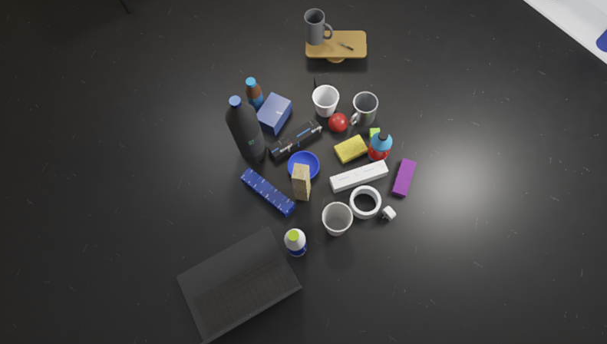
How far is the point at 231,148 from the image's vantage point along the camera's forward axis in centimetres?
130.7

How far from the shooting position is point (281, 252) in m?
1.159

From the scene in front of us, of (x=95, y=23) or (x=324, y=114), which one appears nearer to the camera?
(x=324, y=114)

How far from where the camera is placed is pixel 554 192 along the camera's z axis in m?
1.205

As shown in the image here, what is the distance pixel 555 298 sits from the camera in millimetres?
1091

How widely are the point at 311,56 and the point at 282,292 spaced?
799mm

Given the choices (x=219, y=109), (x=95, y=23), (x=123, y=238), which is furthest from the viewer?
(x=95, y=23)

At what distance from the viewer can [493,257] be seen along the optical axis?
1.139 metres

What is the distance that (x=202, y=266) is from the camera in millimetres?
1153

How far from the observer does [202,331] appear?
108.6cm

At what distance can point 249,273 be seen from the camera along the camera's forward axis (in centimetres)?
113.9

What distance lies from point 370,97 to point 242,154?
46.4cm

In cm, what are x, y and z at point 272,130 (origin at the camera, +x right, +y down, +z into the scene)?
(-10.5, -13.7, 129.2)

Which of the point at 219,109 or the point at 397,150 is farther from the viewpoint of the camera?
the point at 219,109

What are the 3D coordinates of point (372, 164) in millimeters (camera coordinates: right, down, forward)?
(219, -23, 1222)

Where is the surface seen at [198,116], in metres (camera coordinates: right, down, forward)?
(-0.369, -0.196, 1.359)

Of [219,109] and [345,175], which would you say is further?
[219,109]

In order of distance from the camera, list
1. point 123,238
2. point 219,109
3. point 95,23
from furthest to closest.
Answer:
1. point 95,23
2. point 219,109
3. point 123,238

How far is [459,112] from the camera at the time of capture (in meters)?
1.324

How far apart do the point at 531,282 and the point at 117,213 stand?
1.269 meters

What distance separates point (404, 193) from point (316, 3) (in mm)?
850

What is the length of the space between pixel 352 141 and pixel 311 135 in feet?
0.446

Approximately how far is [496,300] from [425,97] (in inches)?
27.12
